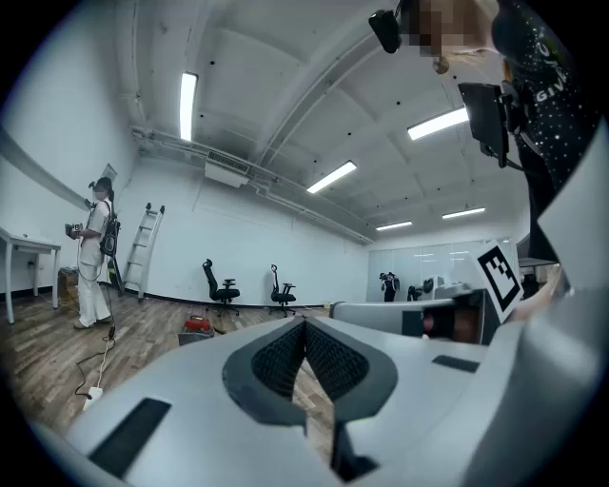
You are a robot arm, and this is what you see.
1. Compute the depth of pixel [332, 179] in camera coordinates. Answer in m. Answer in JSON.
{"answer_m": 2.69}
2. When you look at this photo, can you tell me which of the two, pixel [239, 274] or pixel [271, 121], is positioned farther away from the camera that took it? Answer in JSON.
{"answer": "pixel [239, 274]"}
3. Give the depth of pixel [214, 239] relative to the camera. Answer in m. Answer in JSON.
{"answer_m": 3.10}
4. Is pixel [390, 247] more distant from the camera than 2 m? Answer in JSON.
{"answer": true}
5. Need depth of pixel [423, 146] from the camera. Answer in m. Answer in JSON.
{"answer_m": 2.26}
6. What's the z-distance of pixel [422, 143] from the camera? Answer in m. Answer in JSON.
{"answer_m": 2.21}
